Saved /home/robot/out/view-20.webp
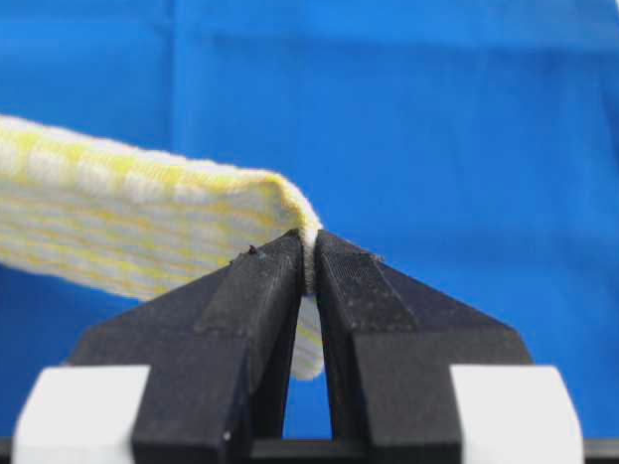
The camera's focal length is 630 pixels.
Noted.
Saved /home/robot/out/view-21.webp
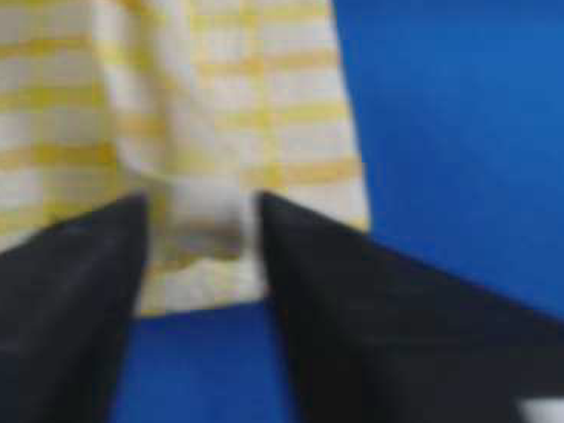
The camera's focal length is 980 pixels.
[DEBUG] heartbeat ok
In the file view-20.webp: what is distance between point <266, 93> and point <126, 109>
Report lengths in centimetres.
About 8 centimetres
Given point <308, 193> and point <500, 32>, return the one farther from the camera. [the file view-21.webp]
Point <500, 32>
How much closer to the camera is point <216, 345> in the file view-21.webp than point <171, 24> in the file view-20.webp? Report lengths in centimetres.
16 centimetres
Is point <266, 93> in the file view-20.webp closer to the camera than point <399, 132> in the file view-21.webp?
No
